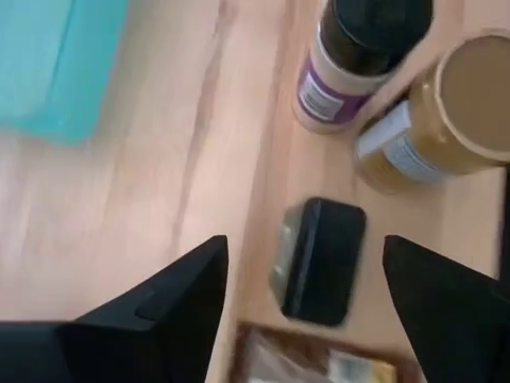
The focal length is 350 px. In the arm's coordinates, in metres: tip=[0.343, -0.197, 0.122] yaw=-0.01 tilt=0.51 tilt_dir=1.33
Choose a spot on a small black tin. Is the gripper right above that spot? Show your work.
Small black tin: pixel (321, 261)
Where the gripper would land: (262, 250)
Gap right in the picture: about 0.019 m
Gap up in the picture: about -0.004 m
Picture right, in the arm's axes = (cos(yaw), sin(yaw)) = (cos(-0.01), sin(-0.01)) = (1.000, -0.010)
Picture up, in the arm's axes = (-sin(yaw), cos(yaw)) = (0.010, 1.000)
Move = gap right * picture right + gap up * picture up = 0.019 * (1.000, -0.010) + (-0.004) * (0.010, 1.000) = (0.019, -0.004) m
New position = tip + move = (0.343, -0.197) + (0.019, -0.004) = (0.362, -0.201) m
Length of the move = sqrt(0.019^2 + (-0.004)^2) = 0.019 m
Lined up (within 0.02 m)? 0.019 < 0.02, so yes
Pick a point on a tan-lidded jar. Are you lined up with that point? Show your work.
Tan-lidded jar: pixel (471, 106)
Where the gripper would land: (262, 250)
Gap right in the picture: about 0.075 m
Gap up in the picture: about 0.060 m
Picture right, in the arm's axes = (cos(yaw), sin(yaw)) = (cos(-0.01), sin(-0.01)) = (1.000, -0.010)
Picture up, in the arm's axes = (-sin(yaw), cos(yaw)) = (0.010, 1.000)
Move = gap right * picture right + gap up * picture up = 0.075 * (1.000, -0.010) + 0.060 * (0.010, 1.000) = (0.076, 0.059) m
New position = tip + move = (0.343, -0.197) + (0.076, 0.059) = (0.419, -0.138) m
Length of the move = sqrt(0.076^2 + 0.059^2) = 0.096 m
Lined up (within 0.02 m)? 0.096 >= 0.02, so no
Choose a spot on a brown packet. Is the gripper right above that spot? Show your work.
Brown packet: pixel (312, 366)
Where the gripper would land: (262, 250)
Gap right in the picture: about 0.033 m
Gap up in the picture: about -0.075 m
Picture right, in the arm's axes = (cos(yaw), sin(yaw)) = (cos(-0.01), sin(-0.01)) = (1.000, -0.010)
Picture up, in the arm's axes = (-sin(yaw), cos(yaw)) = (0.010, 1.000)
Move = gap right * picture right + gap up * picture up = 0.033 * (1.000, -0.010) + (-0.075) * (0.010, 1.000) = (0.032, -0.075) m
New position = tip + move = (0.343, -0.197) + (0.032, -0.075) = (0.375, -0.272) m
Length of the move = sqrt(0.032^2 + (-0.075)^2) = 0.082 m
Lined up (within 0.02 m)? 0.082 >= 0.02, so no
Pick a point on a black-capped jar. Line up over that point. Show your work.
Black-capped jar: pixel (355, 48)
Where the gripper would land: (262, 250)
Gap right in the picture: about 0.027 m
Gap up in the picture: about 0.083 m
Picture right, in the arm's axes = (cos(yaw), sin(yaw)) = (cos(-0.01), sin(-0.01)) = (1.000, -0.010)
Picture up, in the arm's axes = (-sin(yaw), cos(yaw)) = (0.010, 1.000)
Move = gap right * picture right + gap up * picture up = 0.027 * (1.000, -0.010) + 0.083 * (0.010, 1.000) = (0.028, 0.083) m
New position = tip + move = (0.343, -0.197) + (0.028, 0.083) = (0.371, -0.114) m
Length of the move = sqrt(0.028^2 + 0.083^2) = 0.088 m
Lined up before the move (within 0.02 m)? 0.088 >= 0.02, so no
